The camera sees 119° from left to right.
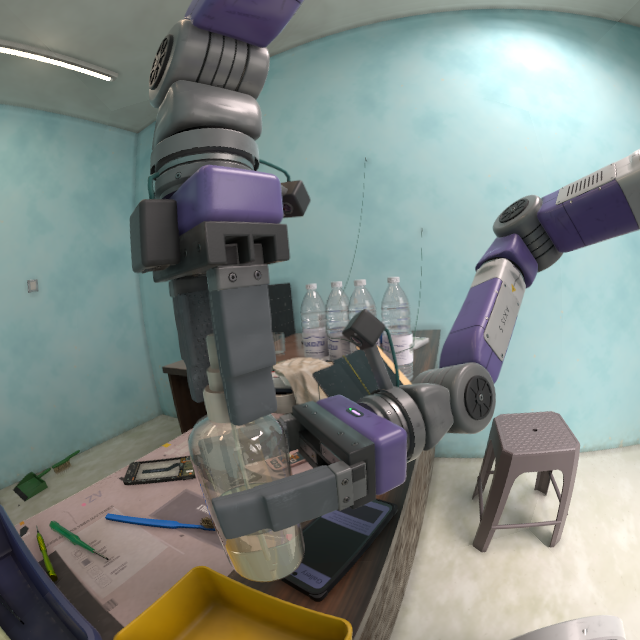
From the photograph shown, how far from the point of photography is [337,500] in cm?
17.0

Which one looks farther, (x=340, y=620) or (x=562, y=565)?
(x=562, y=565)

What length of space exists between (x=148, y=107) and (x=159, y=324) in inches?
73.59

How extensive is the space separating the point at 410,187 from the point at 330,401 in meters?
1.457

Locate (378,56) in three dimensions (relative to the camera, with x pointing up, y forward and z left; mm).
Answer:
(1551, 1330, -344)

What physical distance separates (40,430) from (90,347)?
2.534 ft

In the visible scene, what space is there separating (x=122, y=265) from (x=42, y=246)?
0.760 meters

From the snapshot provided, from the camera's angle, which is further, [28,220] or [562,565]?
[28,220]

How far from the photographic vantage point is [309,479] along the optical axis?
0.165 metres

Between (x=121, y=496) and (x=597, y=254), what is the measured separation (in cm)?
194.3

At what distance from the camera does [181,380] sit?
1305mm

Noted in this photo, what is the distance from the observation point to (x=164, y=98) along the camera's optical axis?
0.456ft

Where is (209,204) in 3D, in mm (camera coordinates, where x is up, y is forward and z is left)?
(52, 126, 50)

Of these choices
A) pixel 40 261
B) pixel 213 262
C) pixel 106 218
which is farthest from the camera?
pixel 106 218

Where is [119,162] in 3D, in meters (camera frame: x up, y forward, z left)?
(1.397, 2.086, 1.778)

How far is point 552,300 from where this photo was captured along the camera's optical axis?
1.222 metres

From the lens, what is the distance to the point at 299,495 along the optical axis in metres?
0.159

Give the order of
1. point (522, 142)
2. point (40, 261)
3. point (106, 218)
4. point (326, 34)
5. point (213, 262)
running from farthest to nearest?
point (106, 218), point (40, 261), point (326, 34), point (522, 142), point (213, 262)

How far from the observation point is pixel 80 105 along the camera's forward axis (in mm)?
1468

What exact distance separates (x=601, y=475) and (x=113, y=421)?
10.936ft

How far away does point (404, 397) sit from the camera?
233 mm

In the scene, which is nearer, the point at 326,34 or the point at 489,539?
the point at 489,539

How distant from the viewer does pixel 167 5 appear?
88.8cm
